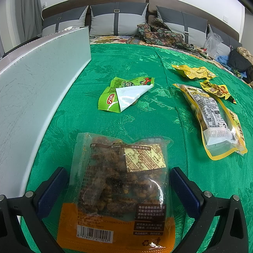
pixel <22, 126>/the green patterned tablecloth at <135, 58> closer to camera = pixel <22, 126>
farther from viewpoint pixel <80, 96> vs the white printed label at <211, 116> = pixel <80, 96>
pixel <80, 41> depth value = 193 mm
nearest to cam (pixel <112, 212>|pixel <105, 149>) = pixel <112, 212>
